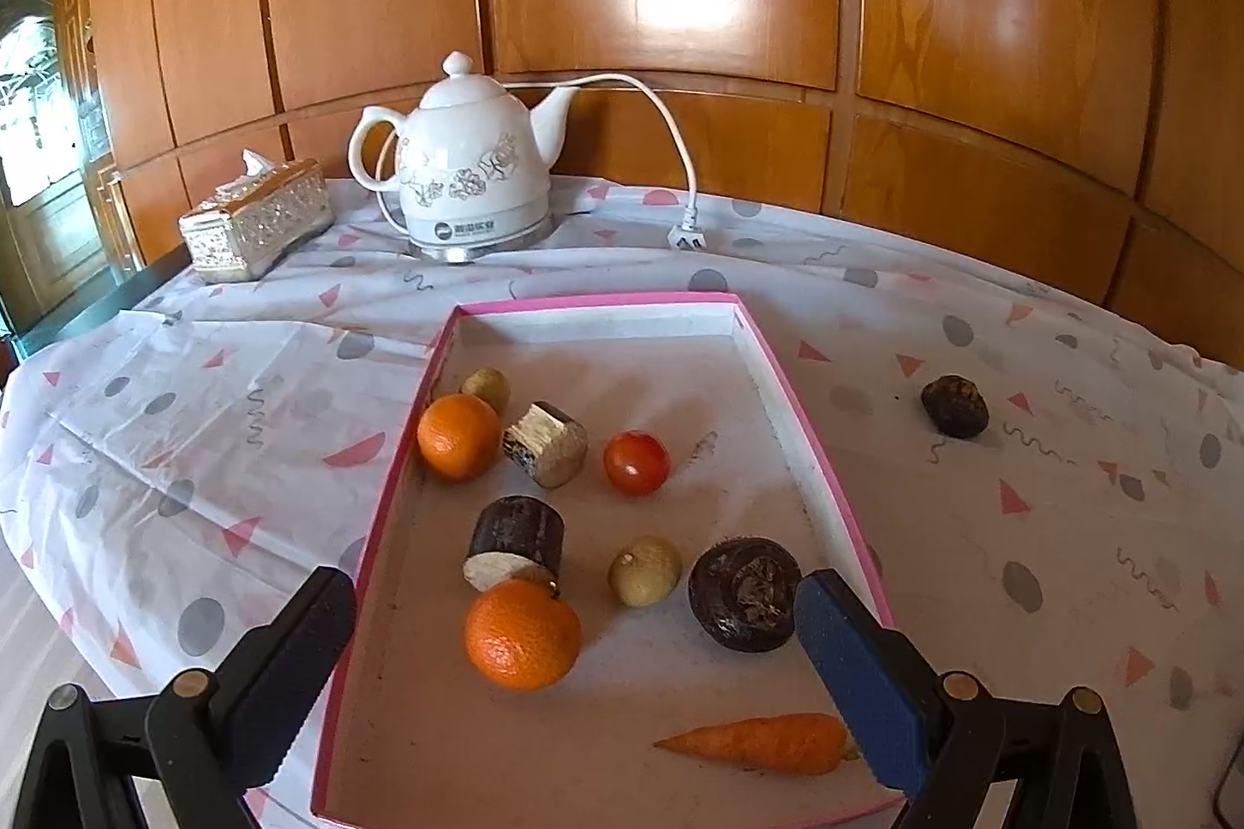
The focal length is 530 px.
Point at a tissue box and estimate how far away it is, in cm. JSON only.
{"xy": [254, 231], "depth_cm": 48.6}
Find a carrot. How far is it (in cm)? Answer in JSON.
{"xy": [750, 742], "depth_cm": 13.6}
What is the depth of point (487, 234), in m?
0.46
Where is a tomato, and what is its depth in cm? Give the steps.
Position in the image: (636, 462)
Opposite edges: (610, 438), (660, 488)
Span in the image = √((660 − 610)² + (488 − 438)²) = 71 px
Real span ≈ 3.1 cm
Distance from the camera = focal length × real span / span in the image = 530 × 3.1 / 71 = 23.1 cm
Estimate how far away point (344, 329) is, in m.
0.37
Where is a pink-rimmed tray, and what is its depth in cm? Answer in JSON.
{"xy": [399, 505], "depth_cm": 22.0}
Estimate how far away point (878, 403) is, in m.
0.29
